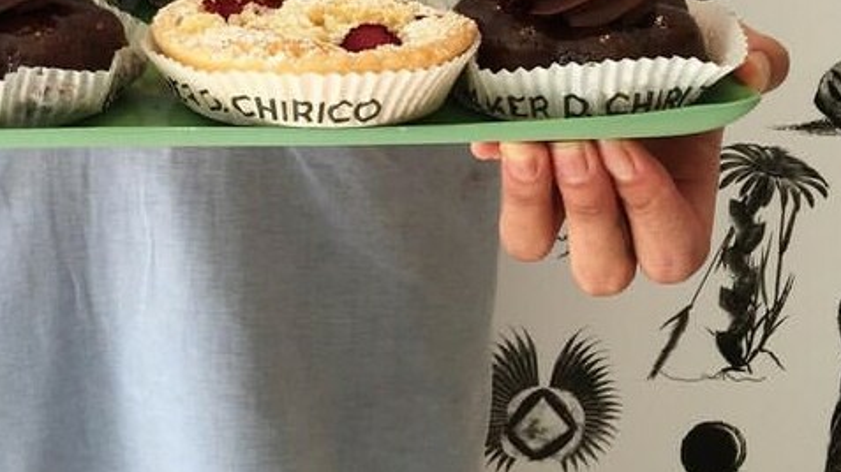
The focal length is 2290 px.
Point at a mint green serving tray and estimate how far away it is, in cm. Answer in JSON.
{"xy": [99, 129], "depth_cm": 65.5}
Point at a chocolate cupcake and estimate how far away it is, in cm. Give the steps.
Location: (593, 30)
Opposite edges: (455, 6), (744, 41)
Size in the image = √((744 − 455)² + (41 − 6)²) = 291 px
True size ≈ 8.9 cm
Depth = focal length × true size / size in the image = 2290 × 8.9 / 291 = 70.0 cm
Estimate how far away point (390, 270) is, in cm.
79.2
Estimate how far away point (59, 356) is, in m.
0.79
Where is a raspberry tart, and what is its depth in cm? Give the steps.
Location: (312, 53)
Opposite edges: (147, 50), (471, 53)
Size in the image = √((471 − 147)² + (53 − 50)²) = 324 px
True size ≈ 9.8 cm
Depth = focal length × true size / size in the image = 2290 × 9.8 / 324 = 69.3 cm
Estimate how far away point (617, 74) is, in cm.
68.2
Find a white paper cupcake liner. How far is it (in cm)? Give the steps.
Location: (309, 92)
Opposite edges: (168, 85), (446, 95)
Size in the image = √((446 − 168)² + (95 − 85)²) = 278 px
True size ≈ 8.3 cm
Depth = focal length × true size / size in the image = 2290 × 8.3 / 278 = 68.4 cm
